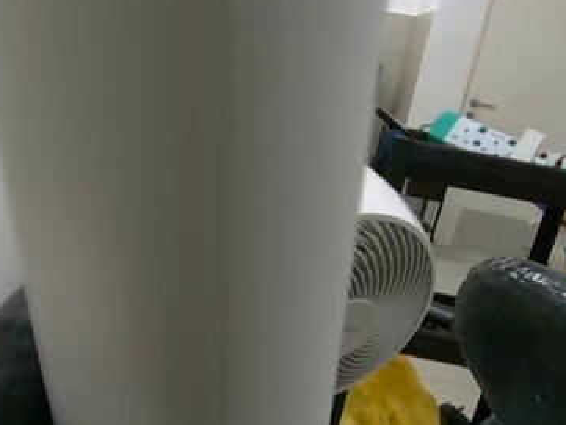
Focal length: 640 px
Looking at this photo, is the point at (500,392) farther from the camera than the point at (36,328)? Format: JSON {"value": true}
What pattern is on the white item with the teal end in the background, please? Scattered dark spots
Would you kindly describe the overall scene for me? A large, blurry white column fills much of the foreground, with a round white fan partly hidden behind it. On the right there are a dark frame, a dark rounded object and something bright yellow low down. A pale door with a handle and some light-coloured items are visible in the background.
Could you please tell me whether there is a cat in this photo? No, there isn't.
Between the point at (36,328) and the point at (322,350), what's the distance, in cm? A rough figure will do. Format: JSON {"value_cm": 3}
how far between the leg at (182,275) and the point at (353,187)
Give it in cm. A rough figure will do. Format: JSON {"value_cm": 2}
